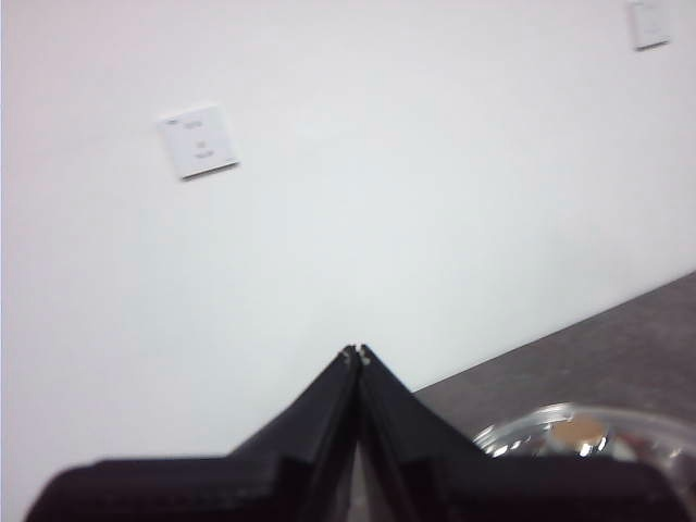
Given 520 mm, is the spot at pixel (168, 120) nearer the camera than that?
nope
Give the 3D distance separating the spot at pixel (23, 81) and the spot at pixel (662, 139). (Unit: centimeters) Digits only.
109.9
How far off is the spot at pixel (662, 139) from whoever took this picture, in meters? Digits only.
0.969
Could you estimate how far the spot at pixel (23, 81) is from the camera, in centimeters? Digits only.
68.8
